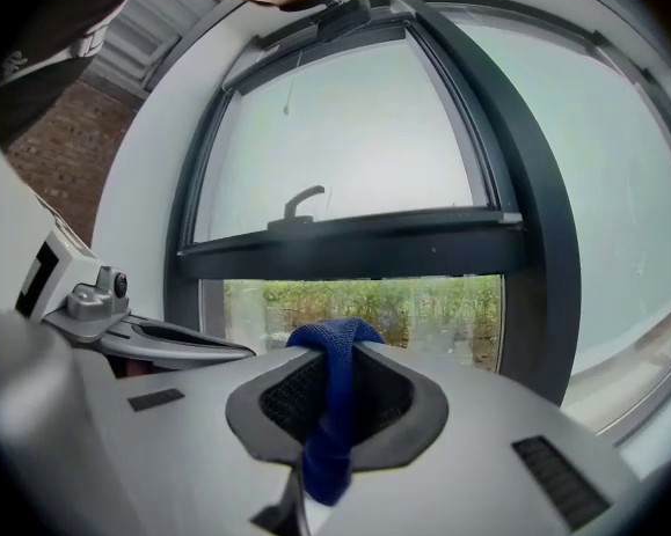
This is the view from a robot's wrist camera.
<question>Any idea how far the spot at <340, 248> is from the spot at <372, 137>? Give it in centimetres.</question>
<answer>28.0</answer>
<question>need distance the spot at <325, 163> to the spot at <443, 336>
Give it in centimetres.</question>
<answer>46.4</answer>
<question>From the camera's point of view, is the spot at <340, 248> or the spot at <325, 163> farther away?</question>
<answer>spot at <325, 163></answer>
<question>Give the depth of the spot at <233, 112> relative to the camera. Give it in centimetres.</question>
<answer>54.6</answer>
